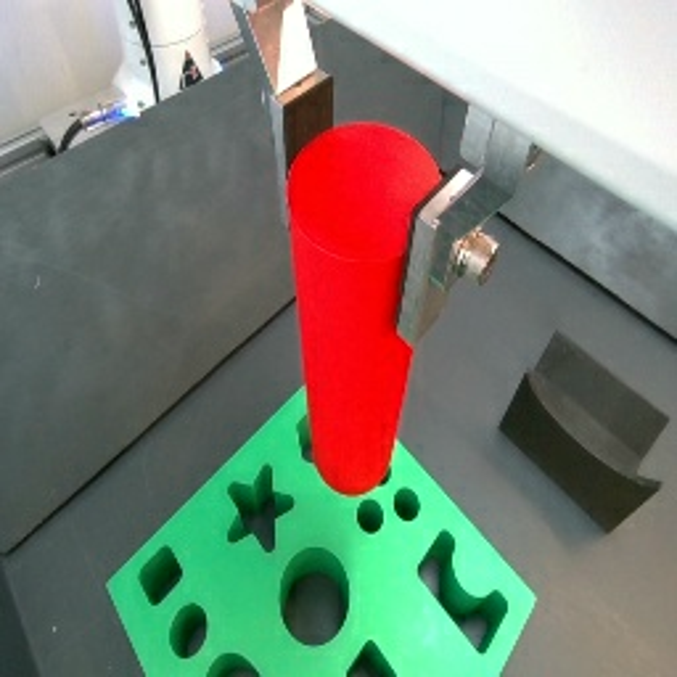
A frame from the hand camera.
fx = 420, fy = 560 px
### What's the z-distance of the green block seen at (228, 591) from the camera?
~0.308 metres

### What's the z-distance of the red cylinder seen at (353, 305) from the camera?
~0.139 metres

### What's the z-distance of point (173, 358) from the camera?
~0.433 metres

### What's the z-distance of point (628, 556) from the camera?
~0.375 metres

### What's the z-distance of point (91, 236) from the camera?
~0.388 metres

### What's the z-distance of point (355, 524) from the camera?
~0.334 metres

